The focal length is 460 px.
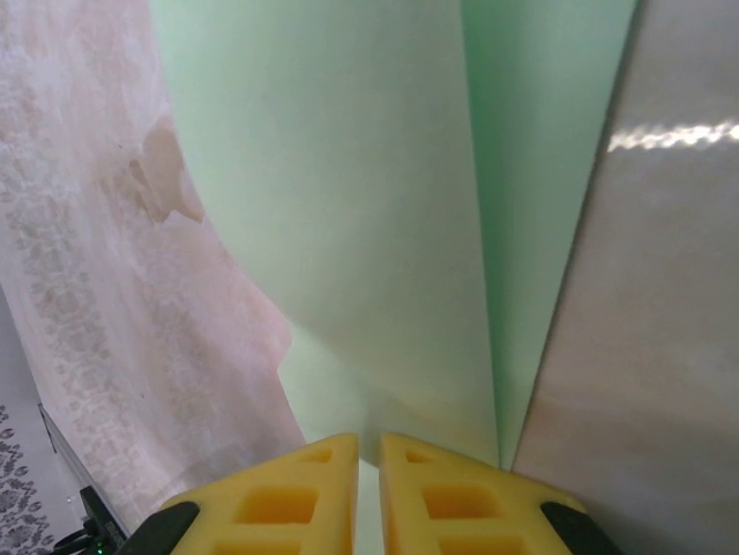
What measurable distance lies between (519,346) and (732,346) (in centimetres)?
2.5

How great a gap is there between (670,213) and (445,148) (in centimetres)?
2.9

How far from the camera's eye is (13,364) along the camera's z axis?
1.813 feet

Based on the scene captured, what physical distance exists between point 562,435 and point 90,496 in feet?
1.599

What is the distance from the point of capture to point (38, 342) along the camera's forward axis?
417mm

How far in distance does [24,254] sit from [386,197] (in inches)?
14.56

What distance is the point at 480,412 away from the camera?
74mm

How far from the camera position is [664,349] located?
0.053 metres

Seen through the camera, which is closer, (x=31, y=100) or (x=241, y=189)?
(x=241, y=189)

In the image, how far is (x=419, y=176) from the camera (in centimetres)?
6.9

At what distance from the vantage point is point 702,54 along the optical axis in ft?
0.143

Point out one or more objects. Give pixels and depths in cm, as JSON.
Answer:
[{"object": "mint-green paper", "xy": [346, 208], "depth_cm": 8.1}]

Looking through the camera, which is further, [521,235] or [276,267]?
[276,267]

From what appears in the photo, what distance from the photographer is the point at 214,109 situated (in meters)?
0.103

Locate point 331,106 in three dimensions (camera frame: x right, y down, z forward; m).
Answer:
(-0.006, -0.030, 0.077)

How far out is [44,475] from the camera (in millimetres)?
594

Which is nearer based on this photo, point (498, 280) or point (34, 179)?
point (498, 280)

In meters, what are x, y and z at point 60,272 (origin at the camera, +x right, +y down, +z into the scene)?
(-0.183, -0.006, 0.266)
